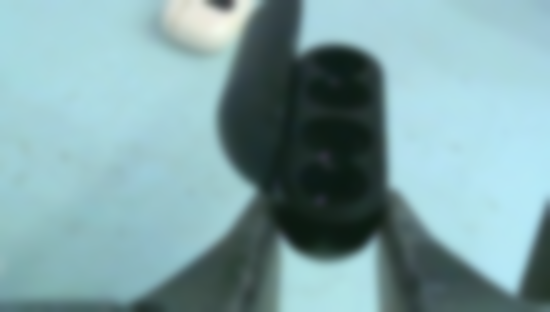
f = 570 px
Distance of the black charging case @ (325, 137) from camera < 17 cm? yep
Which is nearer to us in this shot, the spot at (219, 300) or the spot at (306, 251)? spot at (219, 300)
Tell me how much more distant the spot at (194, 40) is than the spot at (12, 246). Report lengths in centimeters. 6.6
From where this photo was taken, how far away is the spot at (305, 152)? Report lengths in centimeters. 12.3
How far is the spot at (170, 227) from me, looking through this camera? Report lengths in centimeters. 26.8
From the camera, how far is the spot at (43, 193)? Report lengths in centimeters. 27.4
